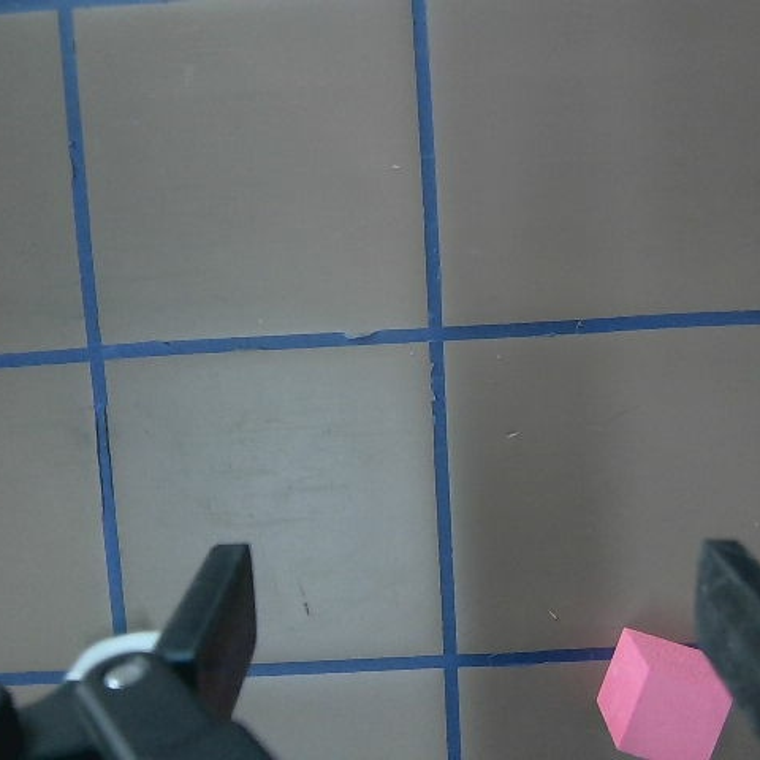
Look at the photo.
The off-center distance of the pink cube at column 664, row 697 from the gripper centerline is 13 cm to the right.
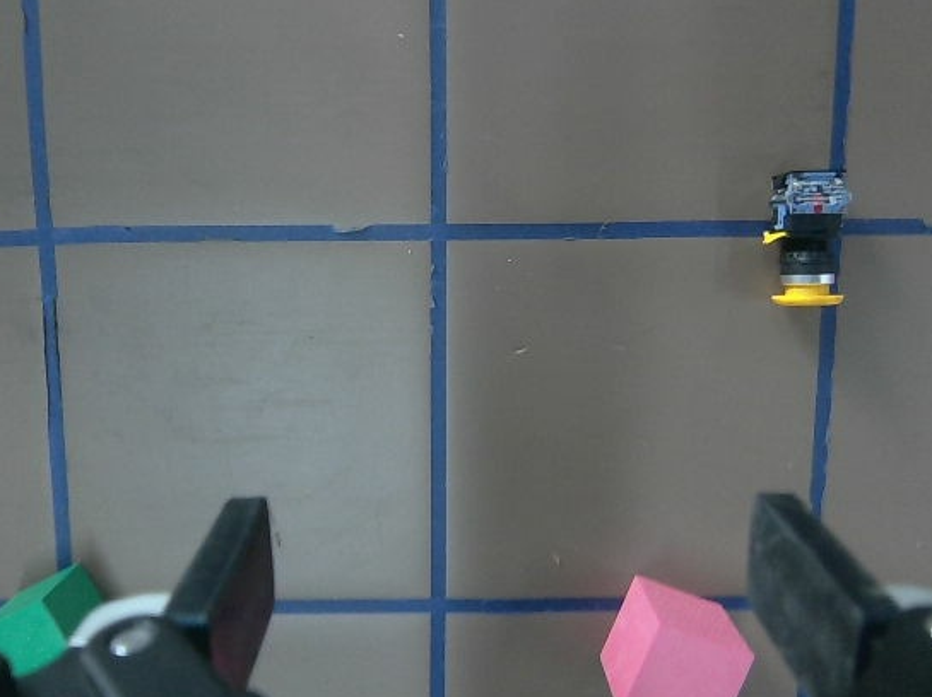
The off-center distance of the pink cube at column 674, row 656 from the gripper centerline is 11 cm to the right.
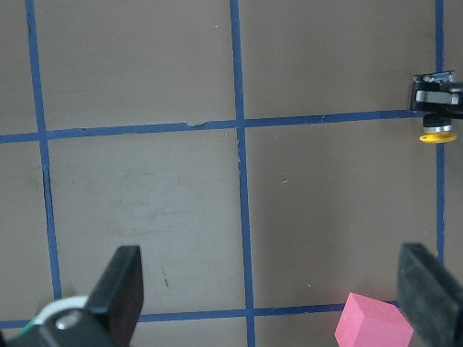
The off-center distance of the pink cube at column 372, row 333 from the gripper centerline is 13 cm to the right.
